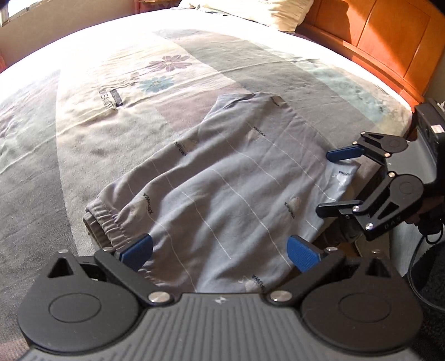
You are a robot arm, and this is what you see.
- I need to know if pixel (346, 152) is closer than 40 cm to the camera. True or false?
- true
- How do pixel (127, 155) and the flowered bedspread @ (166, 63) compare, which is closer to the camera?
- Pixel (127, 155) sits closer.
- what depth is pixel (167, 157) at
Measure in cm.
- About 21.8 cm from the camera.
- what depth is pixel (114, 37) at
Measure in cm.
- Depth: 56.4 cm.
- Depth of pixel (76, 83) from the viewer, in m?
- Its depth is about 0.344 m.
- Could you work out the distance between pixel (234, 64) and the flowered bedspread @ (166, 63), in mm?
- Straight line: 158 mm.
